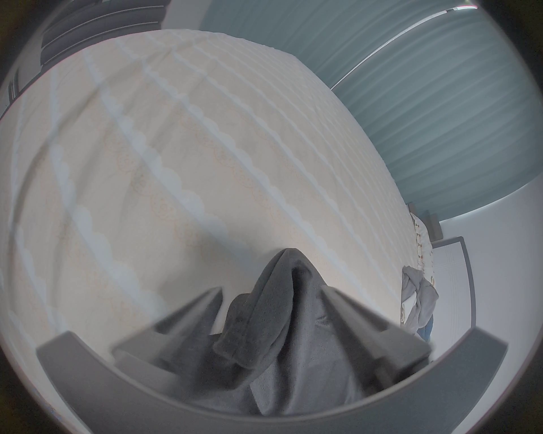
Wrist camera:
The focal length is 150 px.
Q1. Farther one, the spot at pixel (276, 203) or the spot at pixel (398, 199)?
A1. the spot at pixel (398, 199)

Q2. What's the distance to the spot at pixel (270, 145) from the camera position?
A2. 186 mm

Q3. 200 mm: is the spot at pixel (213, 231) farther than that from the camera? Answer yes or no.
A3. no

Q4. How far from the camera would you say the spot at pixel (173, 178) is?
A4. 109 mm

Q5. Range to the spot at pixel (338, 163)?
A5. 296 mm

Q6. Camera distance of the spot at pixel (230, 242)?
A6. 122 mm

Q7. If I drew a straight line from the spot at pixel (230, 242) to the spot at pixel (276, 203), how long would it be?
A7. 68 mm

